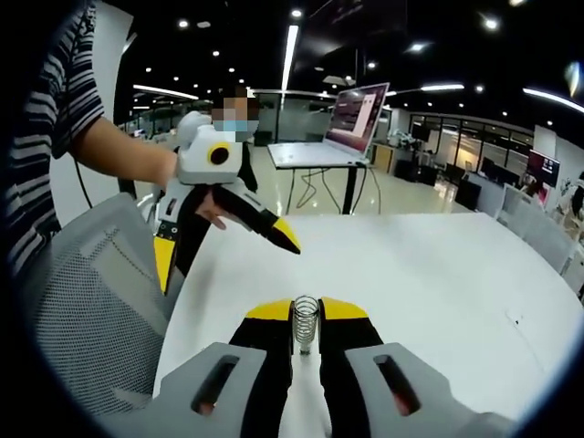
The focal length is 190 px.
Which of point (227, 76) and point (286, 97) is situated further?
point (286, 97)

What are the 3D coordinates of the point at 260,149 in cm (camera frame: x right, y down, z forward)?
(-105.9, -183.3, 497.6)

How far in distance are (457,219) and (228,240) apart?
31.44 inches

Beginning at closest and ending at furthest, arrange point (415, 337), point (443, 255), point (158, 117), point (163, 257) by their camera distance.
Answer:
point (163, 257) → point (415, 337) → point (443, 255) → point (158, 117)

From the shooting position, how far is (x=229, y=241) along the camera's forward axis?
390 mm

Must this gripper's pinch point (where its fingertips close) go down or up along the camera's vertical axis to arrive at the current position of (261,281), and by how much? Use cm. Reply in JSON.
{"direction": "down", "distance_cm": 4.3}

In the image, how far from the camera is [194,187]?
0.204 metres

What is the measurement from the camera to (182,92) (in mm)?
3757

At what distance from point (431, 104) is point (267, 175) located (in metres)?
4.777

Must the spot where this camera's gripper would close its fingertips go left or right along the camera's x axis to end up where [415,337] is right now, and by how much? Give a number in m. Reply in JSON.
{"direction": "right", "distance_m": 0.158}

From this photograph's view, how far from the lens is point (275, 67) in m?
3.710

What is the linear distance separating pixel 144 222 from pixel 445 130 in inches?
224.10

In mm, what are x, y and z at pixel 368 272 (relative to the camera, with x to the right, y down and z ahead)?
(125, 101, 325)

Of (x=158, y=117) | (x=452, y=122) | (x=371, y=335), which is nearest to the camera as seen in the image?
(x=371, y=335)

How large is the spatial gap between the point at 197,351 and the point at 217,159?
231 mm

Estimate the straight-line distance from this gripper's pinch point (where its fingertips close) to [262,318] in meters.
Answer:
0.049

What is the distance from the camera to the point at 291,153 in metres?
0.571

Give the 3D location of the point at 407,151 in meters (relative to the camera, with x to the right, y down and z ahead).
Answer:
(2.676, -1.624, 4.069)

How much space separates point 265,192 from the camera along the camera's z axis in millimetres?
2826

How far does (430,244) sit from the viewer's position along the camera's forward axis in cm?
41.5

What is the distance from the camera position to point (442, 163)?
12.624ft

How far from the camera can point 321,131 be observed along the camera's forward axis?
4.932 metres

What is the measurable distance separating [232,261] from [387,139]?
526.5cm

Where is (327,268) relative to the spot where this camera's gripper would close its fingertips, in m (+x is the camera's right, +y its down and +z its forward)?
(0.045, 0.031, 0.208)

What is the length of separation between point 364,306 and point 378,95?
0.537 meters

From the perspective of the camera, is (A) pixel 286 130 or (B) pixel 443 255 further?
(A) pixel 286 130

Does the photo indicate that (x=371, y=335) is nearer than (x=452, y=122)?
Yes
